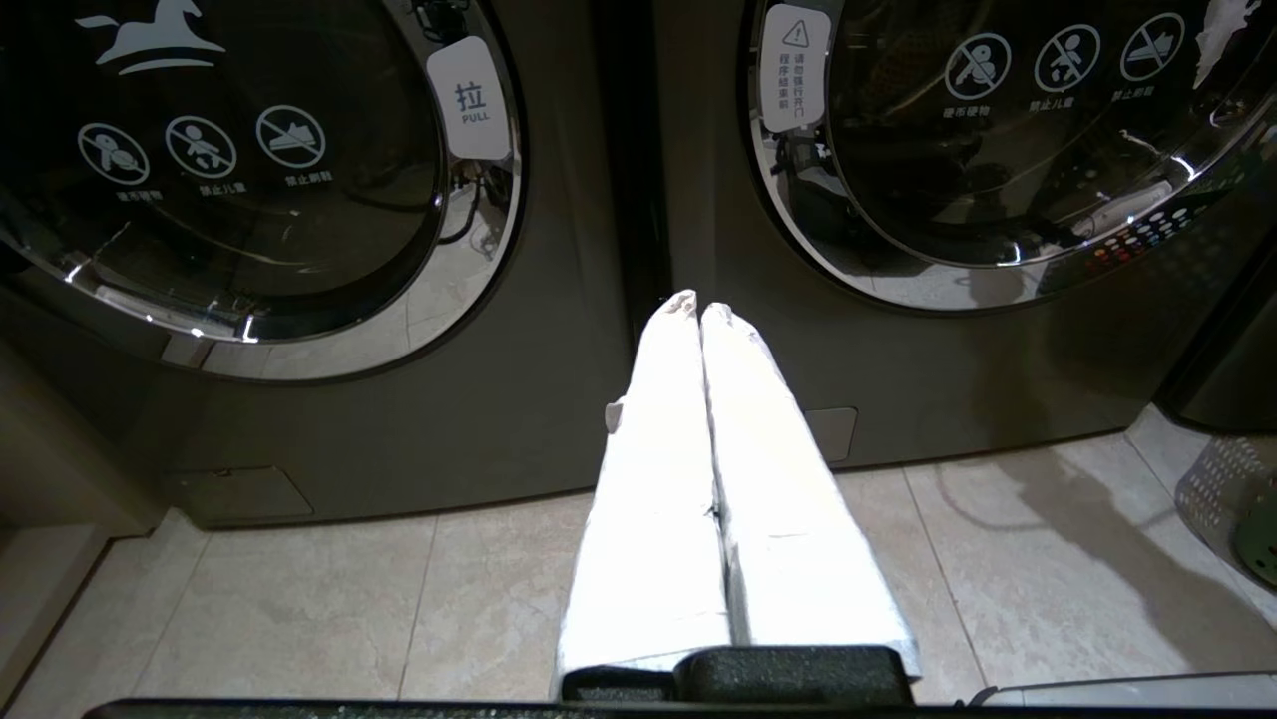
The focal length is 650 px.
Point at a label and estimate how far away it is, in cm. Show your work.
Pixel: (459, 66)
Edges: (454, 43), (487, 159)
Size in the image = √((487 − 454)² + (159 − 43)²) = 121 px
Real size ≈ 9.4 cm
Depth = focal length × real size / size in the image = 650 × 9.4 / 121 = 50.5 cm
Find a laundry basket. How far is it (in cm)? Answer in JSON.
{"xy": [1225, 490], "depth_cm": 83.5}
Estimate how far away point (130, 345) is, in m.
0.673
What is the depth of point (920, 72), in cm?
54.0
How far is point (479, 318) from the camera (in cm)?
69.6
